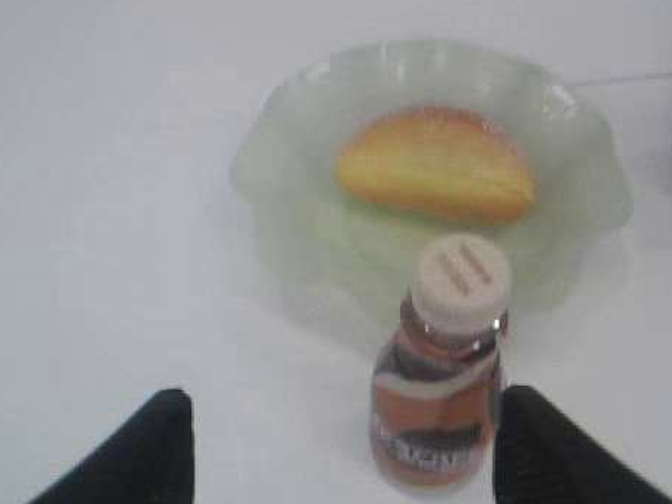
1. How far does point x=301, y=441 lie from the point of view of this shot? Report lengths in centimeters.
Looks like 36.6 centimeters.
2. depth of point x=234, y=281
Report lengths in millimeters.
Somewhere near 421 millimeters.
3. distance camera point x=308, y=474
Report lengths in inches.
It's about 14.0 inches away.
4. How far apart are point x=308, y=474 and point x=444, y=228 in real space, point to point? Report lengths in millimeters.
Approximately 163 millimeters.
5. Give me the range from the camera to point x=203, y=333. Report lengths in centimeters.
Approximately 40.1 centimeters.
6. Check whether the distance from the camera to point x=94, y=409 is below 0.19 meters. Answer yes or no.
No.
